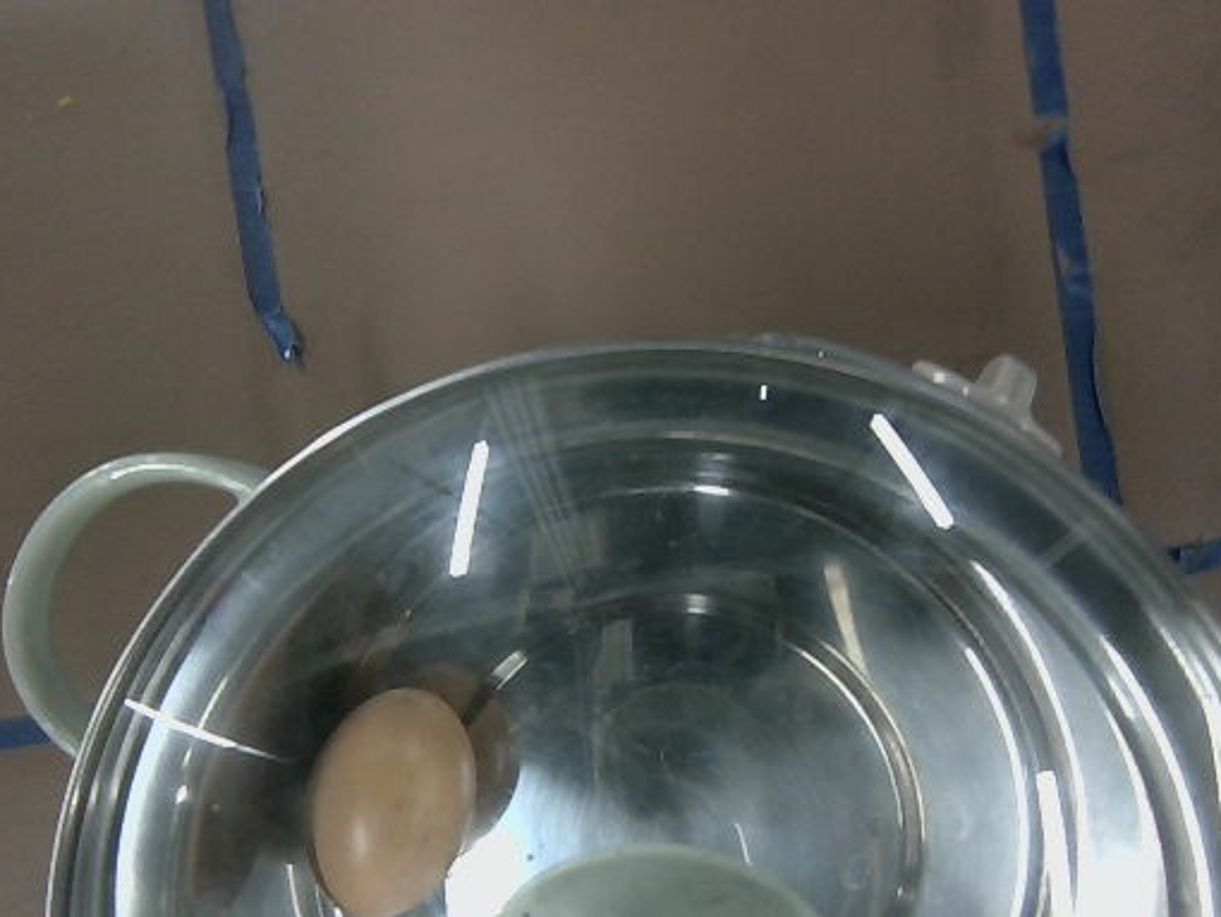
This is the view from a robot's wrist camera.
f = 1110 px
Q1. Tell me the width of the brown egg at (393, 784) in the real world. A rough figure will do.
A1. 41 mm

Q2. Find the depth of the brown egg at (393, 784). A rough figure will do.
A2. 276 mm

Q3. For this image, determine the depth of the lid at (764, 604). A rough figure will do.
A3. 295 mm

